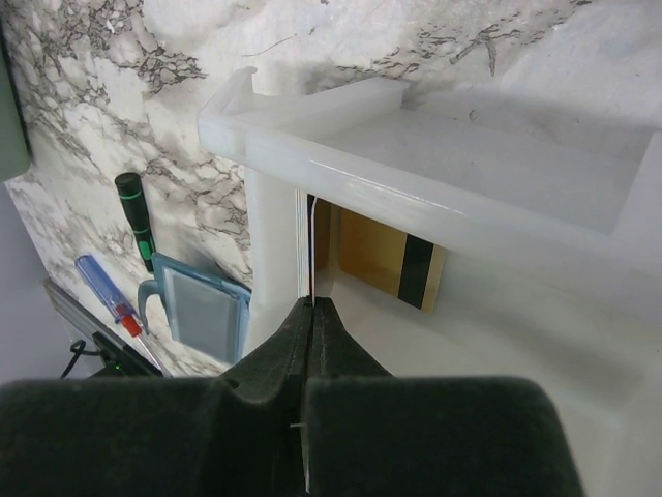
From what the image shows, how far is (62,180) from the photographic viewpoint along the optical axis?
1.435ft

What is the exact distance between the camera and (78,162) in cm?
38.7

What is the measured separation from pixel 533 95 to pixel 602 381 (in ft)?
0.36

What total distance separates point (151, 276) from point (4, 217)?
18.05 inches

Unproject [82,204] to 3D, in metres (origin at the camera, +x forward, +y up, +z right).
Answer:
(0.431, 0.050, -0.271)

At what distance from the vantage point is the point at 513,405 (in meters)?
0.03

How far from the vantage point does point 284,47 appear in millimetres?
178

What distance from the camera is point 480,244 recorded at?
0.07m

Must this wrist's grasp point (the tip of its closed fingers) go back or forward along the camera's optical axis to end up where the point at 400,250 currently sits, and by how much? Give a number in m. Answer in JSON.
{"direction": "forward", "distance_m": 0.035}

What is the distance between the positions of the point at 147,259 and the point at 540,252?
1.167 ft

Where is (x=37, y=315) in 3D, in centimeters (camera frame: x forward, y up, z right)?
(76.7, -12.2, -56.8)

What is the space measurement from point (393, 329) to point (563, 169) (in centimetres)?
12.0

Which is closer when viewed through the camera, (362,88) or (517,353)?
(362,88)

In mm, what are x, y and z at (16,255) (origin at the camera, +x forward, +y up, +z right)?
(699, -7, -556)

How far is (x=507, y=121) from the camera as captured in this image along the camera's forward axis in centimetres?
13.5

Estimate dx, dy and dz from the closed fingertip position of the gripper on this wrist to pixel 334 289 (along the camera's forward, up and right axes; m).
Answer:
(0.070, -0.001, 0.006)

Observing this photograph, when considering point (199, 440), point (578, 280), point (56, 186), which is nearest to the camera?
point (199, 440)

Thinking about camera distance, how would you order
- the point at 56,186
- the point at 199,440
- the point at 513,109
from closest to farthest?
the point at 199,440, the point at 513,109, the point at 56,186

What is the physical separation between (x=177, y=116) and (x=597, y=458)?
0.916ft

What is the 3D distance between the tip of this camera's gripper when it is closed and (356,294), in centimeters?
6.6

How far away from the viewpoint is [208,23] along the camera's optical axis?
0.656ft

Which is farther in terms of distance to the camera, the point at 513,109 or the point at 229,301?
the point at 229,301

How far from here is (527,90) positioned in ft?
0.42

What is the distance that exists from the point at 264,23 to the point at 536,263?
0.17 m

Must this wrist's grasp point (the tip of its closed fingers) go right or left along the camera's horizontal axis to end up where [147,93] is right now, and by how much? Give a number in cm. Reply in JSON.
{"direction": "left", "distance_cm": 11.6}

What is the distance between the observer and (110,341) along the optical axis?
2.108ft

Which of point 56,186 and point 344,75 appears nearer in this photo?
point 344,75
